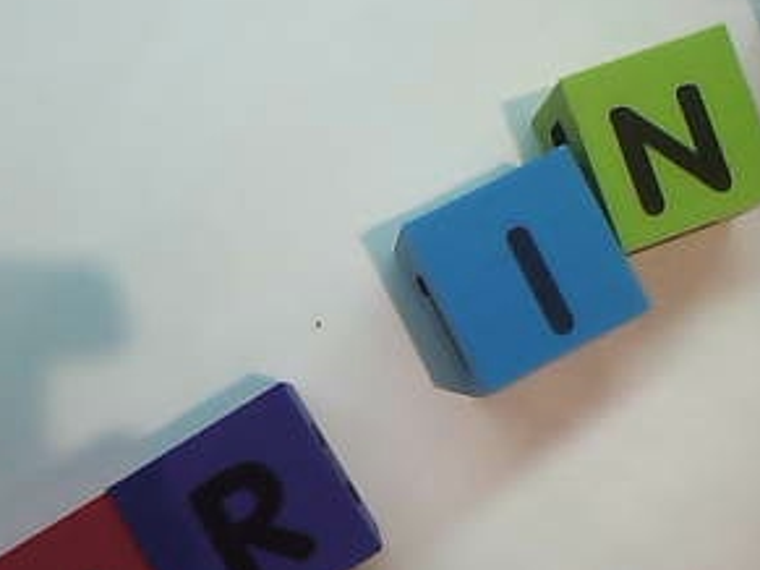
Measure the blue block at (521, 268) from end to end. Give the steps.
Actual size ≈ 5.1 cm
Opposite edges: (439, 313), (607, 223)
Apparent size = √((607 − 439)² + (313 − 223)²) = 191 px
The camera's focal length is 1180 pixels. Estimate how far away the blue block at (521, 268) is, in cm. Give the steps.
Distance = focal length × actual size ÷ apparent size = 1180 × 5.1 ÷ 191 = 31.5 cm
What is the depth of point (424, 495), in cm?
35.3
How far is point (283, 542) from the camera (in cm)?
29.8
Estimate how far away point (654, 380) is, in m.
0.36
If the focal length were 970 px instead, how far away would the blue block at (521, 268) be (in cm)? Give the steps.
Distance = focal length × actual size ÷ apparent size = 970 × 5.1 ÷ 191 = 25.9 cm
